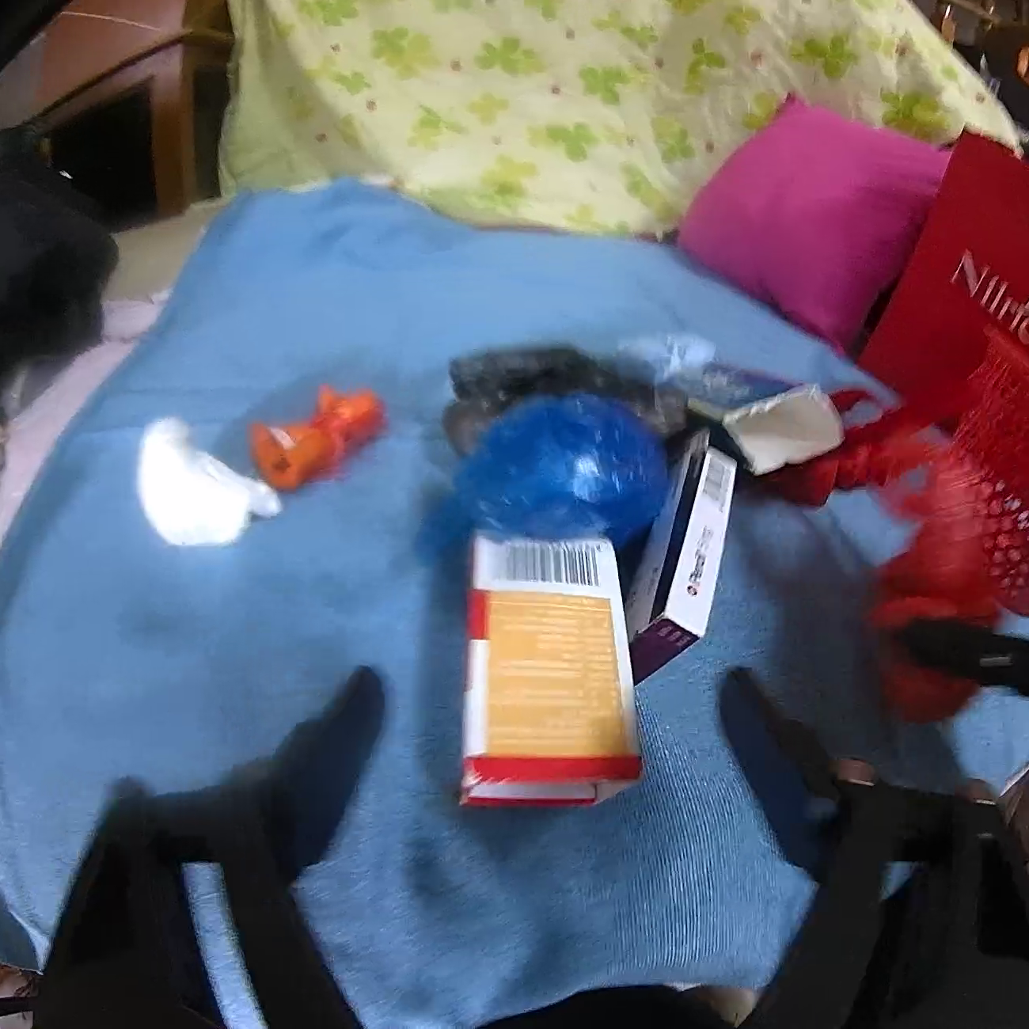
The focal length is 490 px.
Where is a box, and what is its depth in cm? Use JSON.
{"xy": [550, 666], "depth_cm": 13.1}
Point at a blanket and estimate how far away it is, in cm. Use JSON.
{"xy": [233, 634], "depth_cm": 16.9}
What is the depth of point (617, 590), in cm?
15.0
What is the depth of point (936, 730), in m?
0.172
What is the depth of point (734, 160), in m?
0.504
